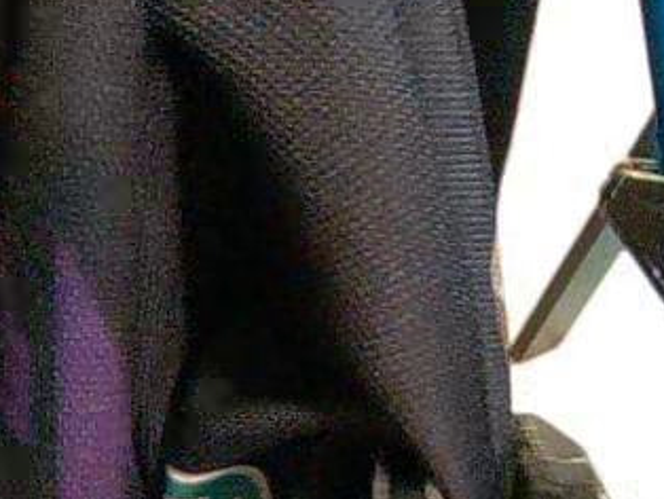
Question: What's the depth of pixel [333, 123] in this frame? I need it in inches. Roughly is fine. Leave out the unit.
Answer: 3

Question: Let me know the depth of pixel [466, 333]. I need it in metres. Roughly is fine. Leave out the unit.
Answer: 0.08

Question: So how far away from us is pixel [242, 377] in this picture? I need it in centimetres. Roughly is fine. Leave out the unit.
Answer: 9

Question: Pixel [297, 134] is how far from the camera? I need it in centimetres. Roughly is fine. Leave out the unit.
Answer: 7

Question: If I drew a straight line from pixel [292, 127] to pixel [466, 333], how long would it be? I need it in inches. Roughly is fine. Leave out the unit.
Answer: 1

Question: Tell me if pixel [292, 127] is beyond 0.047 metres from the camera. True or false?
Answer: True

